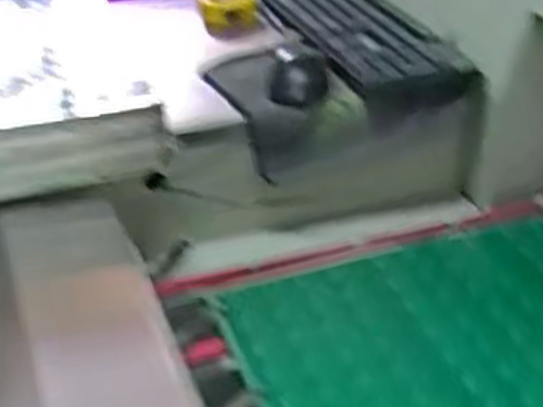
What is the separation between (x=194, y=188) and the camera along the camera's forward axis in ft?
3.123

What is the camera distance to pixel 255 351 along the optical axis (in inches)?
29.94

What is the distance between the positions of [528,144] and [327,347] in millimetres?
407

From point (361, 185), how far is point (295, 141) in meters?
0.084

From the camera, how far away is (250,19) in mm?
1177

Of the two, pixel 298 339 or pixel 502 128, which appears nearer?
pixel 298 339

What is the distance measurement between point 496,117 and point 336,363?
0.393 metres

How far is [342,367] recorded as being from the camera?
73.5cm

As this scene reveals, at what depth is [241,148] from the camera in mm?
956

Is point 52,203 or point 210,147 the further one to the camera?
point 210,147

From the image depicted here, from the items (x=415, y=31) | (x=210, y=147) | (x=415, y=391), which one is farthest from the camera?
(x=415, y=31)

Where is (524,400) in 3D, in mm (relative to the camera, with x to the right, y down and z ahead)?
(183, 143, 711)

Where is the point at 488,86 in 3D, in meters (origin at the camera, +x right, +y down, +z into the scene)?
(0.221, -0.119, 0.991)

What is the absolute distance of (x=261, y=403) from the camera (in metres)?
0.649

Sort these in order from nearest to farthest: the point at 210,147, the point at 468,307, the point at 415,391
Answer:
the point at 415,391 < the point at 468,307 < the point at 210,147

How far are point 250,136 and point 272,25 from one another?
0.262 metres

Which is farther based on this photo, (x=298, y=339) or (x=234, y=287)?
(x=234, y=287)

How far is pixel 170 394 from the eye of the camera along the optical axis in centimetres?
59.3

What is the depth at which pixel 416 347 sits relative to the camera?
2.445ft

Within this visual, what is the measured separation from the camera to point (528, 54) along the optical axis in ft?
3.134

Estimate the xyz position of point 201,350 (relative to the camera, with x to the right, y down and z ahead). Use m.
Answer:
(-0.052, 0.112, 0.774)

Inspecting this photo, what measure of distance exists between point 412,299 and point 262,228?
0.241 m

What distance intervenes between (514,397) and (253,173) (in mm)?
359
